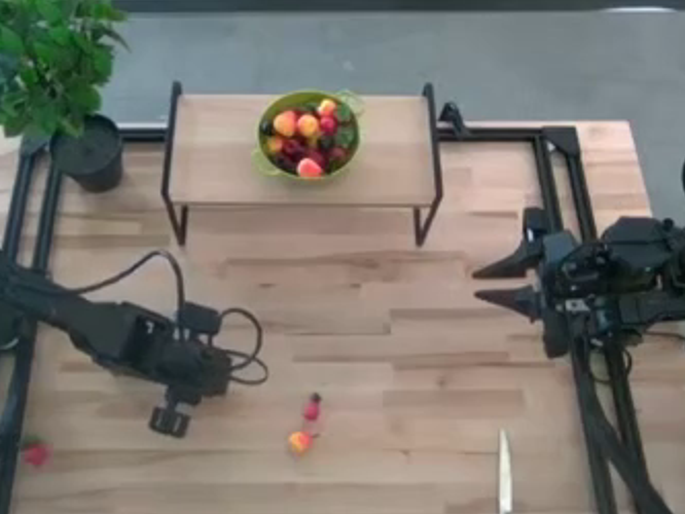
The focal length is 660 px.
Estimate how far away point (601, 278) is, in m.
0.784
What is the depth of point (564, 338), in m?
0.755
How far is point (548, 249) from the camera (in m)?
0.763
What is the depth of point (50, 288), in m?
0.724
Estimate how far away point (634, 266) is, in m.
0.722
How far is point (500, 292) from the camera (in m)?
0.820
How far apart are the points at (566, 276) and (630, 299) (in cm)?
22.7
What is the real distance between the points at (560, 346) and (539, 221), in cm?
16.2
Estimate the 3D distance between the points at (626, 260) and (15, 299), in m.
0.665
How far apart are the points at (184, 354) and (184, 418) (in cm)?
15.4
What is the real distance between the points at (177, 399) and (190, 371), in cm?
15.2
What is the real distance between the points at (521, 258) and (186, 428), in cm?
49.8
